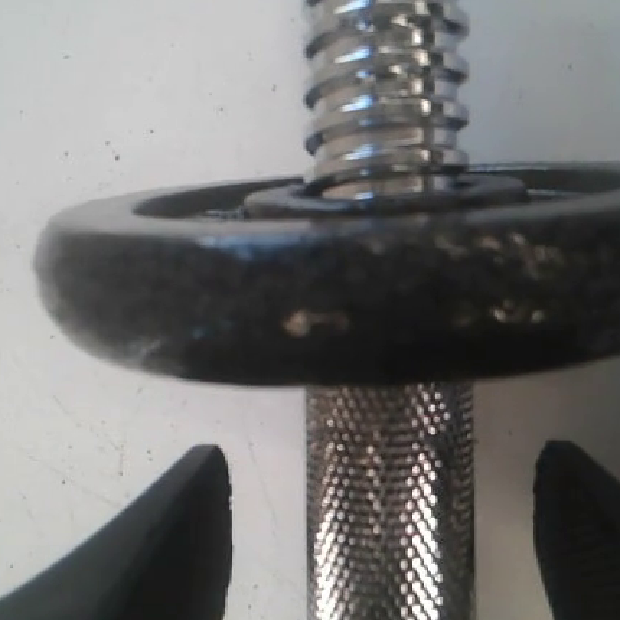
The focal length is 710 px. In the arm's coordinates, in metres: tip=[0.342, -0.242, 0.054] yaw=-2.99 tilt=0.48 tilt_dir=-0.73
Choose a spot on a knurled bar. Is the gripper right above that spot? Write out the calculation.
Knurled bar: pixel (388, 527)
Where the gripper would land: (381, 494)
Error right in the picture ≈ 0.009 m
Error up in the picture ≈ 0.003 m
Picture right, in the arm's axes = (cos(yaw), sin(yaw)) = (cos(-2.99), sin(-2.99)) = (-0.989, -0.151)
Picture up, in the arm's axes = (-sin(yaw), cos(yaw)) = (0.151, -0.989)
Move = error right × picture right + error up × picture up = 0.009 × (-0.989, -0.151) + 0.003 × (0.151, -0.989) = (-0.008, -0.004) m
New position = tip + move = (0.342, -0.242) + (-0.008, -0.004) = (0.334, -0.246) m
Distance to move = √((-0.008)² + (-0.004)²) = 0.009 m
Lined up (within 0.02 m)? 0.009 < 0.02, so yes
